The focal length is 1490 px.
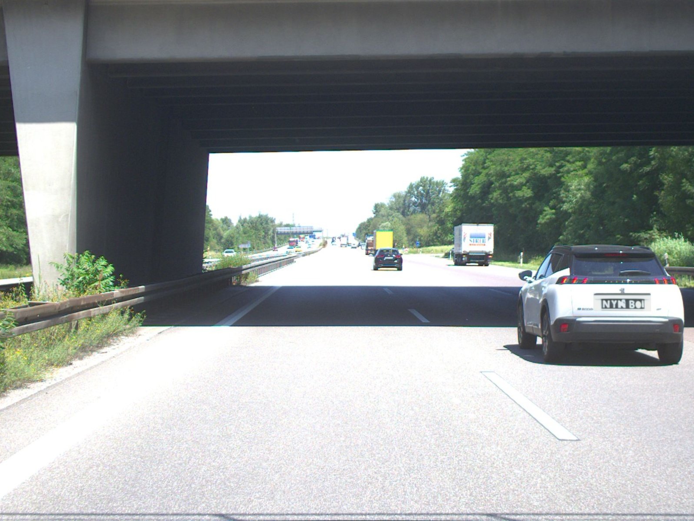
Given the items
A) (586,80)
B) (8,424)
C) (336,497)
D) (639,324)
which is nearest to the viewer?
(336,497)

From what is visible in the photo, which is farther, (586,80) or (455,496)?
(586,80)

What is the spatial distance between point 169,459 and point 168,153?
27.2m

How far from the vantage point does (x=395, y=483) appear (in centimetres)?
952

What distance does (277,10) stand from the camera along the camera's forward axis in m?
26.7

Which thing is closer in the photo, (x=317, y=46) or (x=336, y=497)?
(x=336, y=497)

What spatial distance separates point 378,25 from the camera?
88.1 ft

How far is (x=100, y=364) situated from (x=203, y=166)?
2749 centimetres

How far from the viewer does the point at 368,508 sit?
865 cm

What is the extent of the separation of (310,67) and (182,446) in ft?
61.6

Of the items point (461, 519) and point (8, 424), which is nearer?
point (461, 519)

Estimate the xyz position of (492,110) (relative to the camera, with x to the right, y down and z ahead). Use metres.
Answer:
(4.02, -4.13, 41.09)

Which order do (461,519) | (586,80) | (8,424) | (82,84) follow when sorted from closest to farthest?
(461,519) < (8,424) < (82,84) < (586,80)

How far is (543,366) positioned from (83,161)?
34.6 feet

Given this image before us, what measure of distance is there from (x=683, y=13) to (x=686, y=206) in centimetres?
5353

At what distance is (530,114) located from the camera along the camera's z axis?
136 ft

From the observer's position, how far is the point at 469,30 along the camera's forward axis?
26.9 m

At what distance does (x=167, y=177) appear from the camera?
3741 cm

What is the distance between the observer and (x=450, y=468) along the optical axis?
33.5ft

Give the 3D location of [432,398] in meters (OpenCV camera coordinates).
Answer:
(0.84, 1.36, 14.74)

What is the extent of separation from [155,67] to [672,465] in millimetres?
20256

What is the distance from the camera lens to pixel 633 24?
27084 mm

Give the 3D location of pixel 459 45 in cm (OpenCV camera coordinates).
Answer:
(203, -386, 2689)
